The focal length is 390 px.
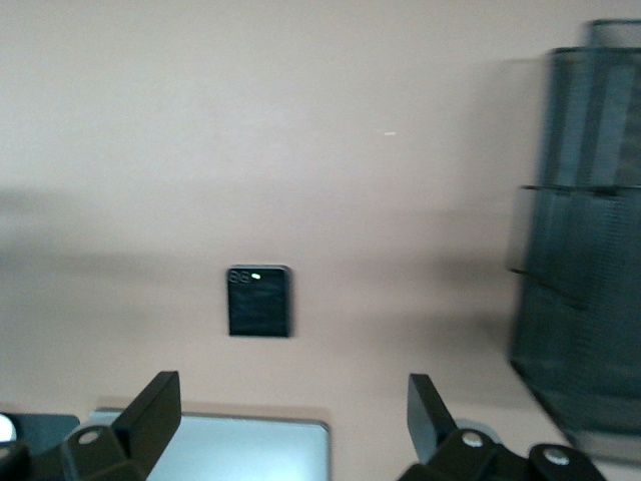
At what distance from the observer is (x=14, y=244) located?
475 mm

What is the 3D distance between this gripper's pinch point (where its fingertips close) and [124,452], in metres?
0.072

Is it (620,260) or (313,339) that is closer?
(620,260)

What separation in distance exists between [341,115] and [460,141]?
12.7 centimetres

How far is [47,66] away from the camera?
0.437 metres

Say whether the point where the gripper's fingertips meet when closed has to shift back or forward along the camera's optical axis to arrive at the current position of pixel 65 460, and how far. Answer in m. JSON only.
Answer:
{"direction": "back", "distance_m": 0.066}

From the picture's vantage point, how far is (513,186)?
40.0cm

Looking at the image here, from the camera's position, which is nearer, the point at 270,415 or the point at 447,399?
the point at 447,399

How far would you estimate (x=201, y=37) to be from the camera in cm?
41.3

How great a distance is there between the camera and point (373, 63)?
0.398m

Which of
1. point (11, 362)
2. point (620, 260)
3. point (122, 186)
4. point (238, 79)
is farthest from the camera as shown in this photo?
point (11, 362)

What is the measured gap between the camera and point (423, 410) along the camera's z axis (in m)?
0.125

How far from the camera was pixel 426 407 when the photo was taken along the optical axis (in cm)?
12.2

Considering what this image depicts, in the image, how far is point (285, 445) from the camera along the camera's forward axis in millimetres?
465

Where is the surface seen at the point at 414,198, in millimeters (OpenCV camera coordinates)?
(97, -46, 414)

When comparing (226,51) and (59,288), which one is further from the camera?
(59,288)

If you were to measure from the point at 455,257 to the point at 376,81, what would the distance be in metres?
0.203

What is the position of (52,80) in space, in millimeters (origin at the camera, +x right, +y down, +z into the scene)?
(-309, -185, 439)

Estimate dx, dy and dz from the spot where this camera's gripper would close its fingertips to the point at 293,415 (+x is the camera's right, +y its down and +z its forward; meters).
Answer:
(-0.024, 0.150, 0.303)

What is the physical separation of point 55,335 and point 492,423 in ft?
1.780

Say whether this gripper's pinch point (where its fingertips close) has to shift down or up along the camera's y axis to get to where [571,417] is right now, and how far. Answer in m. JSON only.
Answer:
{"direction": "down", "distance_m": 0.082}

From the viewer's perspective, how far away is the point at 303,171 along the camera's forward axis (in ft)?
1.388

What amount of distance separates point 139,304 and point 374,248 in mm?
290

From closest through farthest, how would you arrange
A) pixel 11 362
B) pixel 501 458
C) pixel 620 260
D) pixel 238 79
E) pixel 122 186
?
pixel 501 458, pixel 620 260, pixel 238 79, pixel 122 186, pixel 11 362

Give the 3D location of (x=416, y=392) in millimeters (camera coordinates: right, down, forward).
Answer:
(32, 52, 134)

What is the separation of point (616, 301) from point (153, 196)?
0.457 metres

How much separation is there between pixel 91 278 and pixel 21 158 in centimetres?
16.3
